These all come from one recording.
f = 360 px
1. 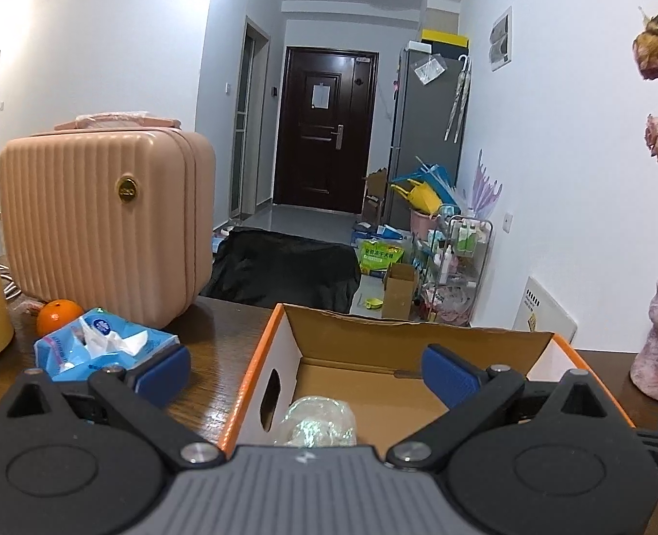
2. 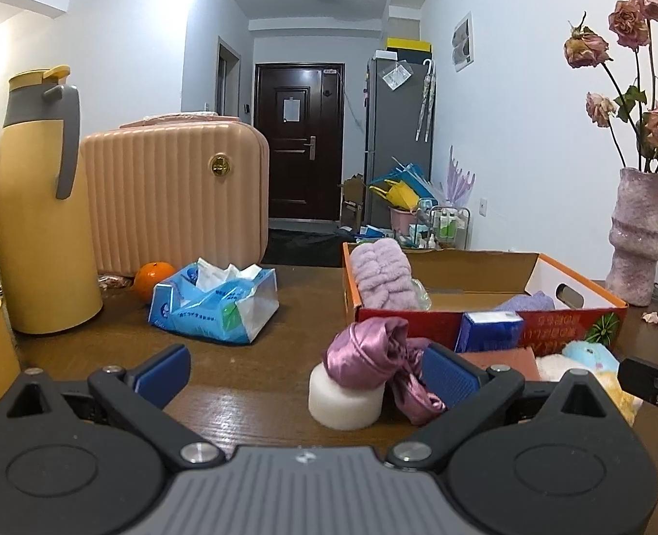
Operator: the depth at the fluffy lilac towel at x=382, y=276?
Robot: It's 352 mm away.
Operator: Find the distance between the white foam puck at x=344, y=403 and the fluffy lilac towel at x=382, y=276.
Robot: Best guess: 138 mm.
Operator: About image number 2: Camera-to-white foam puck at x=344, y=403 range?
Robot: That's 256 mm.
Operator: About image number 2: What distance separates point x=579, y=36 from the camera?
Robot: Around 316 mm.
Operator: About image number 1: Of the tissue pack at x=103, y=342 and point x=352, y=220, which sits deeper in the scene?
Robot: Point x=352, y=220 sits farther back.
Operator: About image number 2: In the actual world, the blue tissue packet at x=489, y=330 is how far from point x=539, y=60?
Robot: About 1409 mm, straight-line.
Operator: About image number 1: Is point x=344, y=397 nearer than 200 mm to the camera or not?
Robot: no
